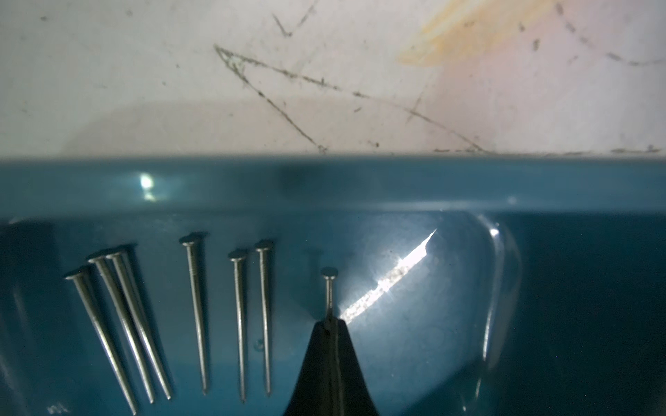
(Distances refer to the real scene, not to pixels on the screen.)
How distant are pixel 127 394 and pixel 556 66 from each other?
21.8 cm

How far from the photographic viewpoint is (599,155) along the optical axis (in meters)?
0.093

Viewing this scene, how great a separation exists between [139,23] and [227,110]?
3.6cm

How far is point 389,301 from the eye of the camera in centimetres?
10.2

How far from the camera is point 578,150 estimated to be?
0.092m

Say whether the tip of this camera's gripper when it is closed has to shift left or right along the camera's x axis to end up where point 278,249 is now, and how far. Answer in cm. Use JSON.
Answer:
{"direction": "left", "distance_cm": 2.1}

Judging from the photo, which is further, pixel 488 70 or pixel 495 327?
pixel 495 327

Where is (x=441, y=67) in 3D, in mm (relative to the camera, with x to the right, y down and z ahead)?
(40, -46, 83)

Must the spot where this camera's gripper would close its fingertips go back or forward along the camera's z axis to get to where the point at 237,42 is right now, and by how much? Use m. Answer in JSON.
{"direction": "back", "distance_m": 0.017}

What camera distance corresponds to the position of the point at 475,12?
0.079m

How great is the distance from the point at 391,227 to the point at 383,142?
3.1 centimetres

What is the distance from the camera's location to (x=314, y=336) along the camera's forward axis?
0.084 m

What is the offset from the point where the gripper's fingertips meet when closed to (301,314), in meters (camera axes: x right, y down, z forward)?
(-0.012, -0.006, 0.006)

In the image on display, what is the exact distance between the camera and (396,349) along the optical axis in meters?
0.108

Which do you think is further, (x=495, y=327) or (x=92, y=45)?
(x=495, y=327)

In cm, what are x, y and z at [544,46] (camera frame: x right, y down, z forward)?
(7.6, -5.2, 8.3)

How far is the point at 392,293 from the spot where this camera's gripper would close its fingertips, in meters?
0.031

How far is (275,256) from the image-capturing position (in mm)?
94

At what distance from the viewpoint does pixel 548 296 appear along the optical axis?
8.7 centimetres

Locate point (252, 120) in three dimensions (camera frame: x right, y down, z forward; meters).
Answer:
(-0.028, -0.028, 0.085)

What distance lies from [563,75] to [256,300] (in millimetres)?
143

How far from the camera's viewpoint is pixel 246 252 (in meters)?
0.093

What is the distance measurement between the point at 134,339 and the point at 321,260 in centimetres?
8.7

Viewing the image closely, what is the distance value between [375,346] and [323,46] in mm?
117

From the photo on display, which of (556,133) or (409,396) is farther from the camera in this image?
(409,396)
